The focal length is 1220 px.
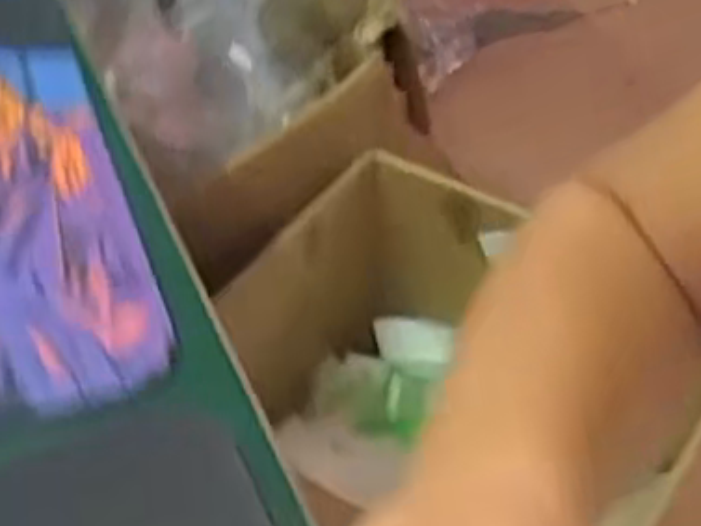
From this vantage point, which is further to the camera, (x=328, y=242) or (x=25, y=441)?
(x=328, y=242)

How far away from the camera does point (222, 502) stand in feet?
1.416

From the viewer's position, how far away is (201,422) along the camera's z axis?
454 millimetres

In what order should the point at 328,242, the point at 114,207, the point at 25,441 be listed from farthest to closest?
1. the point at 328,242
2. the point at 114,207
3. the point at 25,441

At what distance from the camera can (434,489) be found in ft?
0.979

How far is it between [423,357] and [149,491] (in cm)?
67.4

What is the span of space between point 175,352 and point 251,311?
0.551 metres

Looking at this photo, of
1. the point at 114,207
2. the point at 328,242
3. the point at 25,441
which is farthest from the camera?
the point at 328,242

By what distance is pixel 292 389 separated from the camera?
1.112m

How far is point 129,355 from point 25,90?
189mm

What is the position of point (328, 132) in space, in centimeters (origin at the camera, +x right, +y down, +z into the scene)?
(-2.0, -11.1, 103.3)

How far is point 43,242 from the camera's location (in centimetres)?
51.4

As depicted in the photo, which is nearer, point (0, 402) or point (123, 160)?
point (0, 402)

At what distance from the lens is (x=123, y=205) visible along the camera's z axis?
1.739 ft

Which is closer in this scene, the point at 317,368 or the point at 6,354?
the point at 6,354

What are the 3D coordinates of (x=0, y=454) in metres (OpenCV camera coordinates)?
(-0.128, 0.070, 0.442)

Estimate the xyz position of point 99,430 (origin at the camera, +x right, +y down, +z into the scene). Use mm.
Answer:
(-94, 62, 451)

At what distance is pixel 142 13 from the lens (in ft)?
3.461

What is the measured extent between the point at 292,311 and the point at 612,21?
100.3 cm

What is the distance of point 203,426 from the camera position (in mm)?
453

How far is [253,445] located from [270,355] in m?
0.616

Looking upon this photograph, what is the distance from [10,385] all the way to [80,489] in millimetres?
53

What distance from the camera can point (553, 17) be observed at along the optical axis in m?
1.832
